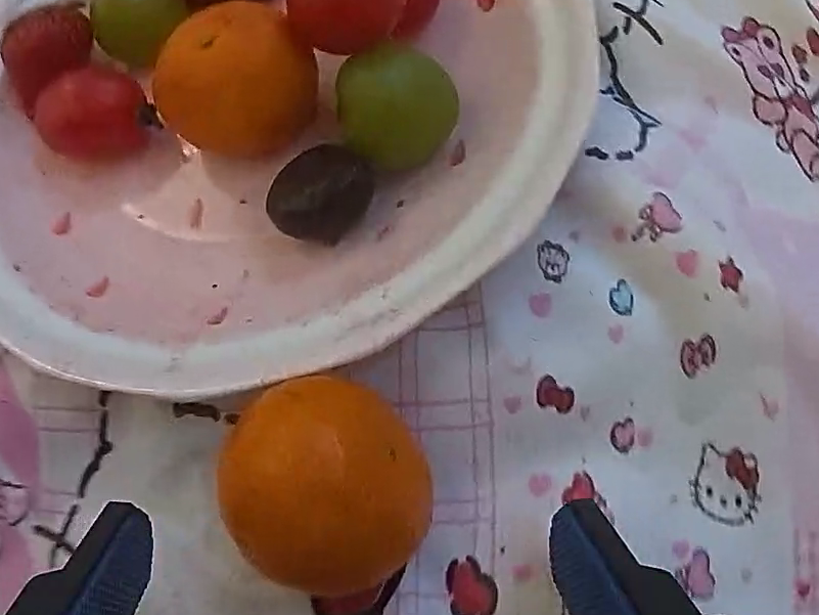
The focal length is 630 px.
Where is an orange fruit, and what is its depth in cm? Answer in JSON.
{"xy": [322, 474], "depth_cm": 10.9}
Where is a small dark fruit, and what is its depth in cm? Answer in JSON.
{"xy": [322, 191], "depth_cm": 14.6}
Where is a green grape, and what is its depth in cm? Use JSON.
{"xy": [396, 95], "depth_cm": 14.1}
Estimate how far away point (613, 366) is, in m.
0.132
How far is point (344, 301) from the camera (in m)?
0.139
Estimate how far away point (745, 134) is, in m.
0.138
